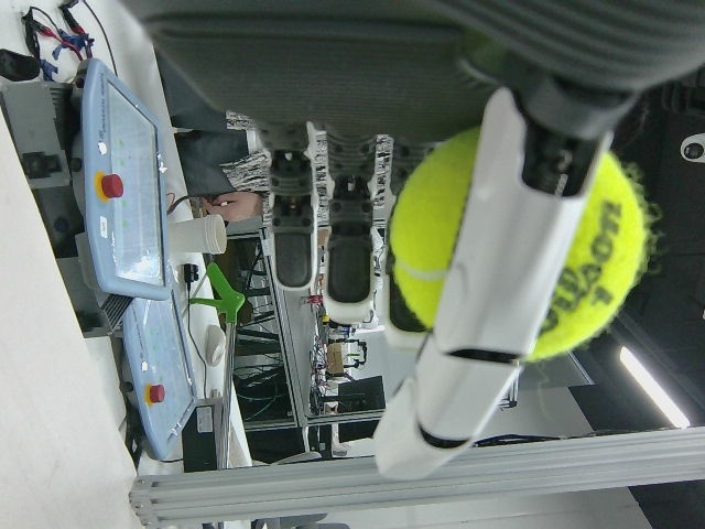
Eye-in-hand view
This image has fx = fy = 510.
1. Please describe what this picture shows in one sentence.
A black-and-white robotic hand holds a yellow Wilson tennis ball in a laboratory, with blue-framed control panels bearing red buttons on a white table nearby.
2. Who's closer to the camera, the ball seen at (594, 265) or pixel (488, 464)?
the ball seen at (594, 265)
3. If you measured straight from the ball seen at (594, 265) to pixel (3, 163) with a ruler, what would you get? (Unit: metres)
0.531 meters
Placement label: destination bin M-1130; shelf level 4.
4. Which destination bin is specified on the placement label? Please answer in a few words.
Bin M-1130
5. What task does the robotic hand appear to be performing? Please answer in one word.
Grasping
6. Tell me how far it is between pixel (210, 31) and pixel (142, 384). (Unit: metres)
0.823 meters
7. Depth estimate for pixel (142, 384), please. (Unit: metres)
0.805 meters
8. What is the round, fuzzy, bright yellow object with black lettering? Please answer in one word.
Ball
